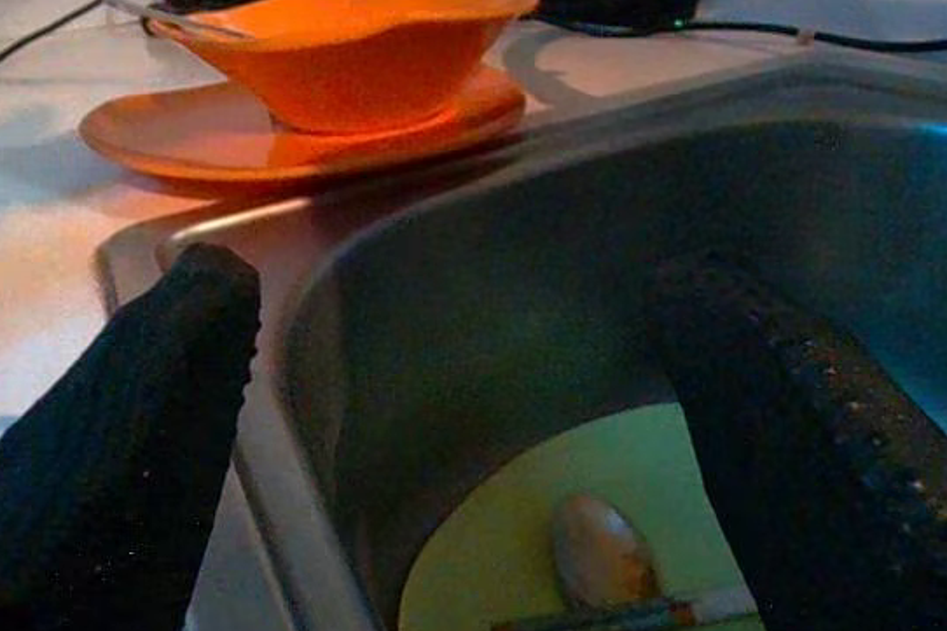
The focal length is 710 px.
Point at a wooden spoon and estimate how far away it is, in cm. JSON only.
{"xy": [608, 549], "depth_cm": 30.4}
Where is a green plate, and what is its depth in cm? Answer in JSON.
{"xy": [511, 549], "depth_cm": 31.7}
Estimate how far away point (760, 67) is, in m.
0.408
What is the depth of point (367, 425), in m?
0.295
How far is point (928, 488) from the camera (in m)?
0.056
